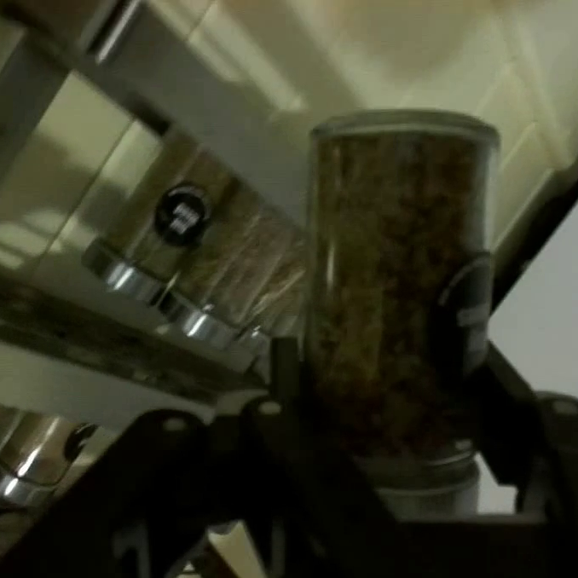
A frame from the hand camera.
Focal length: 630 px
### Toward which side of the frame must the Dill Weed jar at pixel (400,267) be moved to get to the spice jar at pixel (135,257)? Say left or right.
Left.

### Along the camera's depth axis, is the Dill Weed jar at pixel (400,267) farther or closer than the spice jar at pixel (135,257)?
Closer.

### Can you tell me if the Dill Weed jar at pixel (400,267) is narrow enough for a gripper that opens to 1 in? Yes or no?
No.

